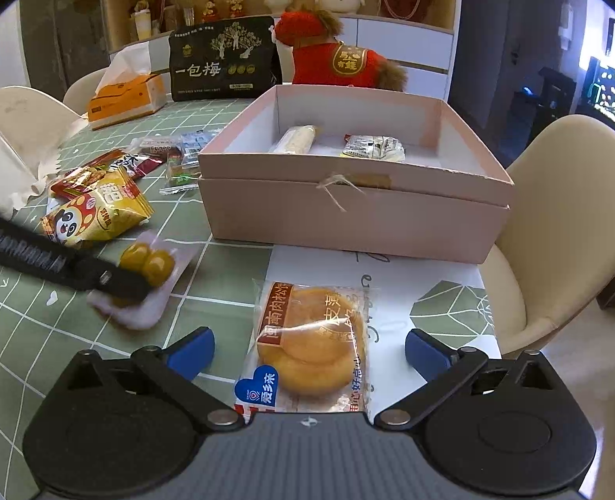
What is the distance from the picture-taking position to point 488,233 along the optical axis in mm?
164

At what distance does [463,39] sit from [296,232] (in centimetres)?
354.2

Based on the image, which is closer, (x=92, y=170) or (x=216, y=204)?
(x=216, y=204)

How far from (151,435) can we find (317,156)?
146mm

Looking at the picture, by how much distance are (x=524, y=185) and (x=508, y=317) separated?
32.9 centimetres

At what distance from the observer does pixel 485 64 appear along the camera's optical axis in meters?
2.047

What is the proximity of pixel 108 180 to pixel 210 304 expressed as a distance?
0.170 meters

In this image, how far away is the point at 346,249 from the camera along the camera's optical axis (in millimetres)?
196

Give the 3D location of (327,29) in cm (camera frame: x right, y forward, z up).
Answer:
(3.0, 35.6, 34.1)

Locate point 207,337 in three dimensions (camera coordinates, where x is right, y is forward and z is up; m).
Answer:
(-0.044, 0.119, -0.038)

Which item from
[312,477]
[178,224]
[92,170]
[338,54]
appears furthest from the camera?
[338,54]

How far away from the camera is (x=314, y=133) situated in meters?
0.307

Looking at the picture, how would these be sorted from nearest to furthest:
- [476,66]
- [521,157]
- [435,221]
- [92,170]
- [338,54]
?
1. [435,221]
2. [92,170]
3. [338,54]
4. [521,157]
5. [476,66]

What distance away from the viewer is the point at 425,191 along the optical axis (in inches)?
6.12

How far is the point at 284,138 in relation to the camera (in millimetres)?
283

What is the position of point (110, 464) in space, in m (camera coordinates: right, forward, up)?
(-0.035, 0.032, -0.037)

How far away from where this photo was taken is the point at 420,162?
11.53 inches

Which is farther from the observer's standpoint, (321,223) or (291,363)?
(321,223)

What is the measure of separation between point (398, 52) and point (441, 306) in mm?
1238

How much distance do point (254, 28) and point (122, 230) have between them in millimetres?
431

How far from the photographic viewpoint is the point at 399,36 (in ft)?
3.067

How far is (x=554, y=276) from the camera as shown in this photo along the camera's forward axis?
0.438 m

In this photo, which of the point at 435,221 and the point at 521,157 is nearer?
the point at 435,221
